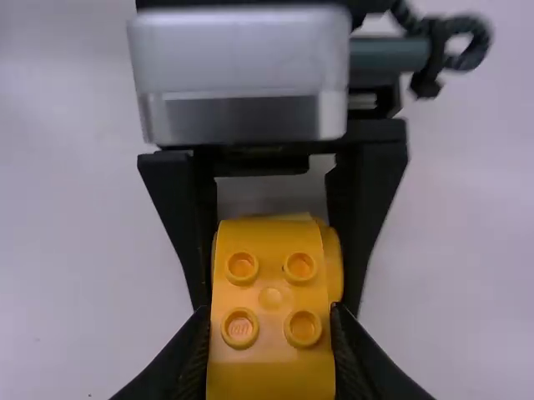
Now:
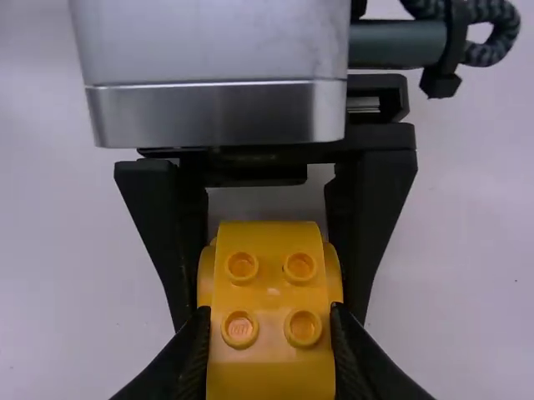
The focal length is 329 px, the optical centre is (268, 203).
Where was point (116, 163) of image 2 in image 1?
[139, 156]
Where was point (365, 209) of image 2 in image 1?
[363, 195]
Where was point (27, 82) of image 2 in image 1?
[38, 74]
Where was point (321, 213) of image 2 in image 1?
[322, 199]
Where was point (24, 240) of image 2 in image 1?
[46, 224]
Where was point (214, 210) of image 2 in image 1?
[222, 197]
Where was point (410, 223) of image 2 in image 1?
[404, 209]
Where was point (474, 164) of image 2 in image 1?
[464, 155]
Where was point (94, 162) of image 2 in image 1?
[108, 151]
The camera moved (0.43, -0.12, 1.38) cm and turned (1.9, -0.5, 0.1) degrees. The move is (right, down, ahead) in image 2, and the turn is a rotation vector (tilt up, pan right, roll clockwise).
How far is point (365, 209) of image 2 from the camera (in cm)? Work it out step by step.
In image 1: (363, 195)
Lens distortion: small
Without the rotation = (363, 195) rotated by (-1.9, 0.5, -0.1) degrees = (366, 206)
Shift in y = 206 - 209 = -3 px, too small to triangulate
Estimated depth ≈ 10.7 cm
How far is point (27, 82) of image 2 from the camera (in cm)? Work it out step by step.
In image 1: (38, 74)
Lens distortion: small
Without the rotation = (38, 74) rotated by (-1.9, 0.5, -0.1) degrees = (45, 88)
Shift in x = 45 - 27 = 18 px
Pixels from centre = 45 - 268 = -223 px
Depth = (focal length · move right - pixels from centre · move ahead) / shift = (329 · 0.43 - (-223) · 1.38) / 18 = (141.47 - (-307.74)) / 18 = 449.21 / 18 = 25.0 cm
